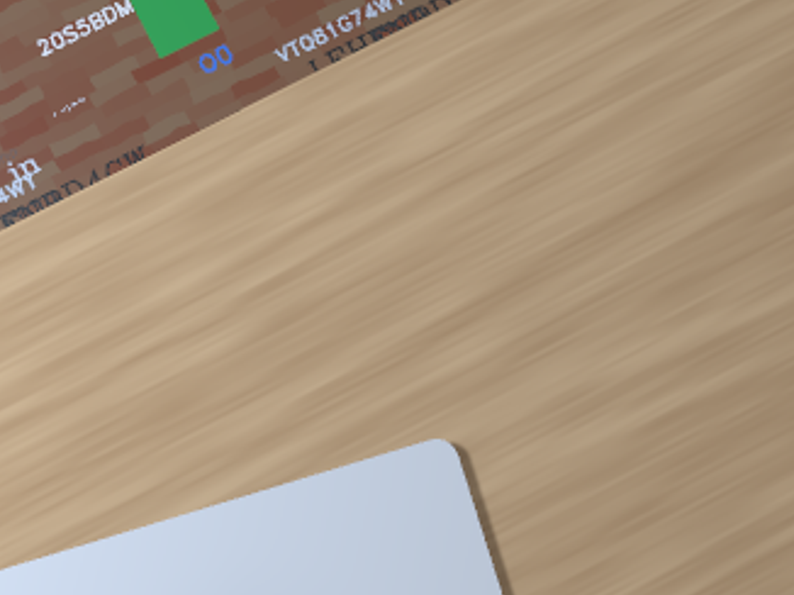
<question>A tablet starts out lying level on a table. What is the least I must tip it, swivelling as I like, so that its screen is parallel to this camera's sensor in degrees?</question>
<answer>Approximately 12 degrees</answer>
